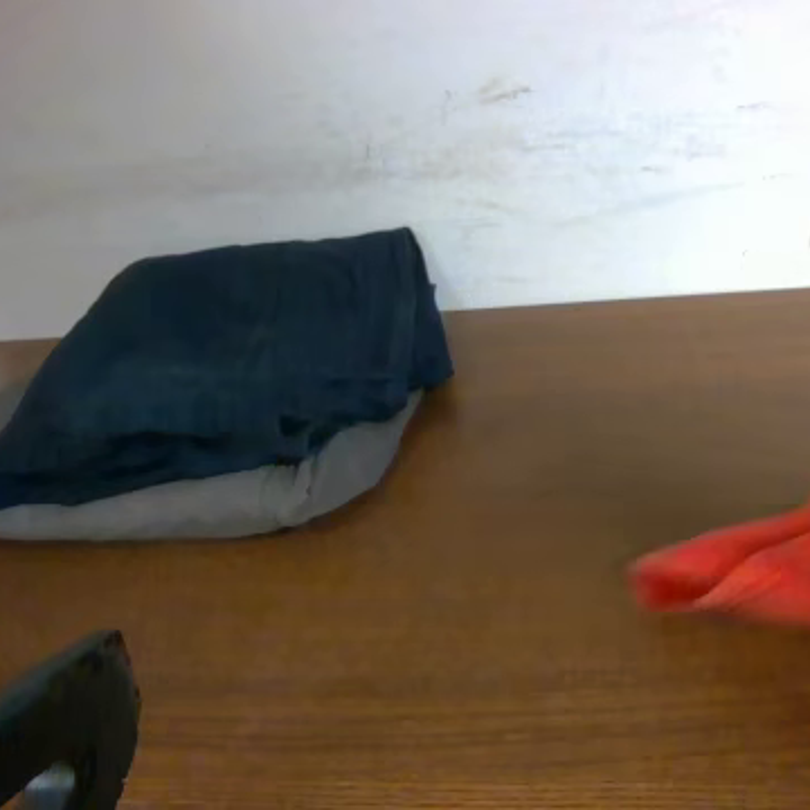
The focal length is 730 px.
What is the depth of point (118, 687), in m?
0.091
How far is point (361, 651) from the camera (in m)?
0.316
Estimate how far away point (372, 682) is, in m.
0.300
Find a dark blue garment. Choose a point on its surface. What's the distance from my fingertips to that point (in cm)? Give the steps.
Where the fingertips would meet: pixel (488, 665), depth ≈ 9.5 cm
Dark blue garment: pixel (246, 347), depth ≈ 47.0 cm
Ahead = object depth - fingertip depth = 47.0 - 9.5 = 37.5 cm
Right of the fingertips ≈ -16.0 cm
Down from the fingertips ≈ -7.2 cm
Total distance = √(ahead² + right² + down²) = √(37.5² + (-16.0)² + (-7.2)²) = 41.4 cm
